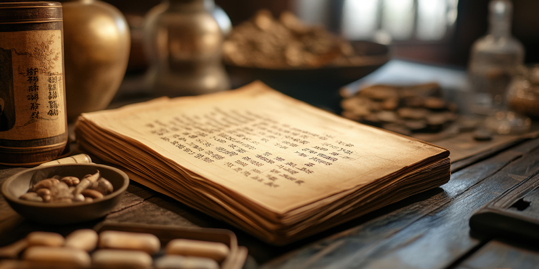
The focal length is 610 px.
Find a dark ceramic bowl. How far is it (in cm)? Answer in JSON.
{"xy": [315, 78], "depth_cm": 66.2}
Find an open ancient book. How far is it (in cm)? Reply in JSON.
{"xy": [261, 160], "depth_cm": 42.6}
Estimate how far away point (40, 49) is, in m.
0.44
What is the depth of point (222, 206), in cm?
37.9
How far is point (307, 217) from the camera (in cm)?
36.1
